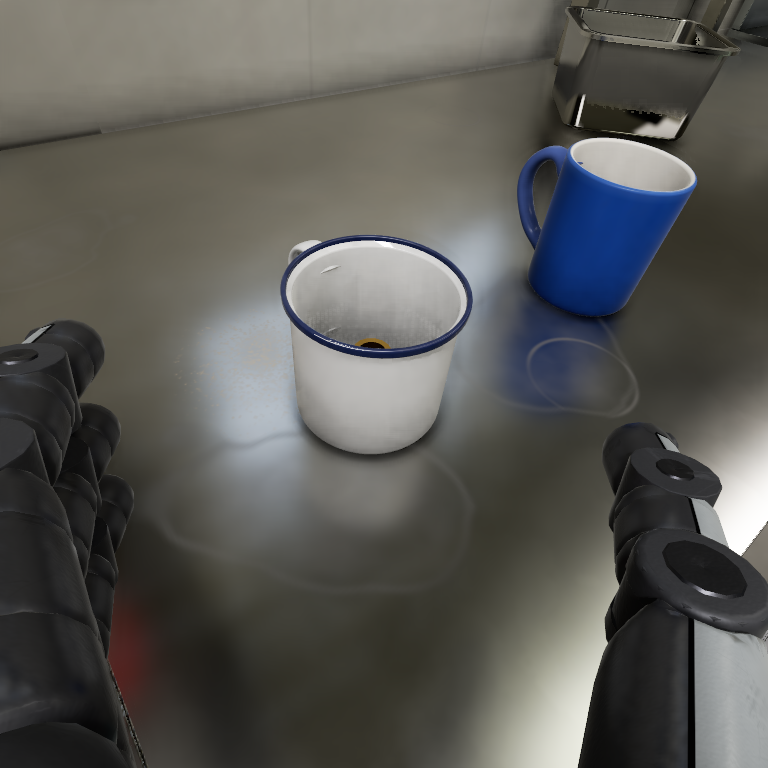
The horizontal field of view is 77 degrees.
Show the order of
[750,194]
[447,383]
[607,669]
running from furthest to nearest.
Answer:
[750,194] → [447,383] → [607,669]

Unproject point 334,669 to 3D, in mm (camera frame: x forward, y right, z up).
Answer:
(188, -19, -111)

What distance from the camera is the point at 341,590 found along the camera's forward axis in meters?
0.21

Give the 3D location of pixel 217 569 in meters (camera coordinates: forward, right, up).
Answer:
(0.210, -0.072, -0.080)

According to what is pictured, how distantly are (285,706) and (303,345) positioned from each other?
0.14m

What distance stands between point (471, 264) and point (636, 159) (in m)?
0.13

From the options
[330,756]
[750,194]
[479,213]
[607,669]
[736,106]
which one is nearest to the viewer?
[607,669]

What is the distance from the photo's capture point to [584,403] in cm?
29.4

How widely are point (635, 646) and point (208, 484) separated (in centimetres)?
20.6

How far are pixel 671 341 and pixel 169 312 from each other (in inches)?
13.53

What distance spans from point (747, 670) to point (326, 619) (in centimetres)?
16.2

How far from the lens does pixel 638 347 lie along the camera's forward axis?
333mm

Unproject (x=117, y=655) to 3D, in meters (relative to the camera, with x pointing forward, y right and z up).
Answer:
(0.186, -0.102, -0.104)

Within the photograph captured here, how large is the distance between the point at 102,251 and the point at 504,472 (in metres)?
0.32

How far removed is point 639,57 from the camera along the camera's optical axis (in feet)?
1.77

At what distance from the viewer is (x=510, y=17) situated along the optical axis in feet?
2.38

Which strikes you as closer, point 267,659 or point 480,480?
point 267,659

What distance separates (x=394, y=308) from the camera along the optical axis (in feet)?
0.92

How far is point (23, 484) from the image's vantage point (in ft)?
0.21

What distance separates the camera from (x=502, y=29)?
2.400 ft

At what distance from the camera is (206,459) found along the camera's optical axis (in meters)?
0.25

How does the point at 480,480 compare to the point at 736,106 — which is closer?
the point at 480,480

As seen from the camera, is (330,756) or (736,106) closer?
(330,756)
